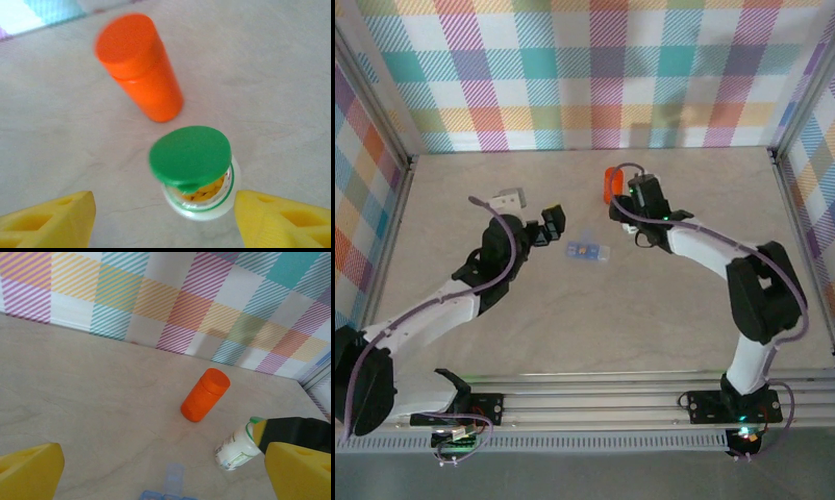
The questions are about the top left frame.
Query: how far till the fingertips are even with the orange cylindrical bottle @ 140,67
In millimeters, please.
Result: About 85 mm.
Query: Which way and how far, horizontally and vertically, to line the fingers up with the standing white bottle @ 201,203? In millimeters, please.
Result: Right: 17 mm, down: 3 mm.
Query: L/R offset to the orange cylindrical bottle @ 140,67 from the tips? In millimeters, please.
Result: Left: 19 mm.
Query: Give the depth of the standing white bottle @ 201,203 relative to the camera. In millimeters, please.
Result: About 96 mm.
